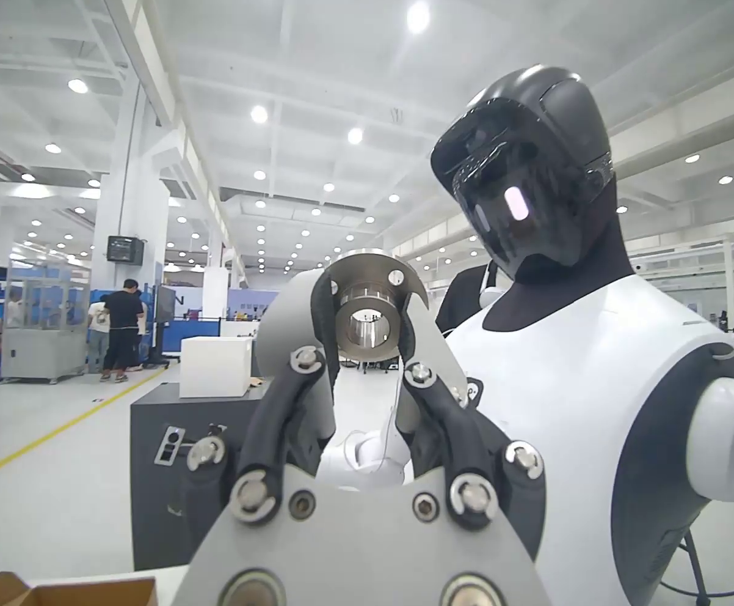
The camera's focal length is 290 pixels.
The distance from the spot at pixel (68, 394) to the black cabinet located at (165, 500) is 4.4 metres.
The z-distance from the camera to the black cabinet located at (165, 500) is 1.1 metres.
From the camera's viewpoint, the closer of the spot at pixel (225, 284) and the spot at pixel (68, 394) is the spot at pixel (68, 394).
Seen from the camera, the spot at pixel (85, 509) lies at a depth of 1.7 metres.
